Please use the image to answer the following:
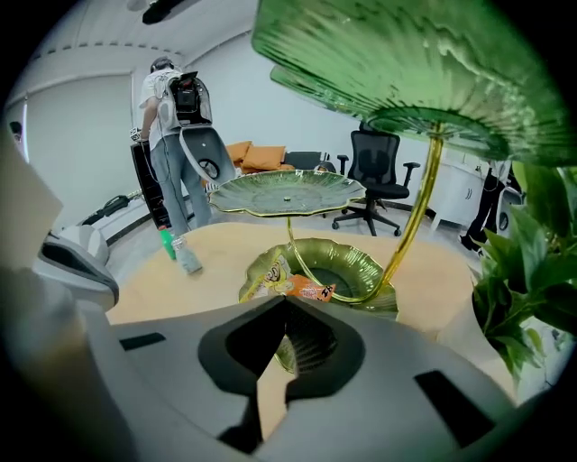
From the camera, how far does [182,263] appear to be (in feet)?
0.839

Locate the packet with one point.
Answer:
(284,279)

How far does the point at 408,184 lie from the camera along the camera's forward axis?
4.625 ft

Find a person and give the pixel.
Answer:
(172, 126)

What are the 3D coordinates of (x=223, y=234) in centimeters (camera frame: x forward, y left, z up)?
(41.1, 19.7, -1.2)

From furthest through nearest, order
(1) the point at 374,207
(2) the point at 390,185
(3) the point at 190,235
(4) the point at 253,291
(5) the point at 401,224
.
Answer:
(5) the point at 401,224
(1) the point at 374,207
(2) the point at 390,185
(3) the point at 190,235
(4) the point at 253,291

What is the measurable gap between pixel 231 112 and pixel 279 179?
2421mm

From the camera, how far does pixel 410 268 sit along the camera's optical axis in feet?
0.852

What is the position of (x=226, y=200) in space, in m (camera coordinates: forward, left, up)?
(0.167, 0.076, 0.038)

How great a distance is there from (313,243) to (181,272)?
32.1 cm

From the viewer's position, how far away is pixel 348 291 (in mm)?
226

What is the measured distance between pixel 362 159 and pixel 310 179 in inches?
55.89

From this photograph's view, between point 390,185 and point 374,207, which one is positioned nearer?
point 390,185

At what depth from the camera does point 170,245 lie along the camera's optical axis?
0.968 feet

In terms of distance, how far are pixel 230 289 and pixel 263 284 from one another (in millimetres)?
150

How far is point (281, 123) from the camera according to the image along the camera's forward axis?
1.600 metres

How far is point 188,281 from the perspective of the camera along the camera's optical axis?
25.6 centimetres

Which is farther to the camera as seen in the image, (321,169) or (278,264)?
(321,169)

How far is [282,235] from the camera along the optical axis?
39.0 centimetres
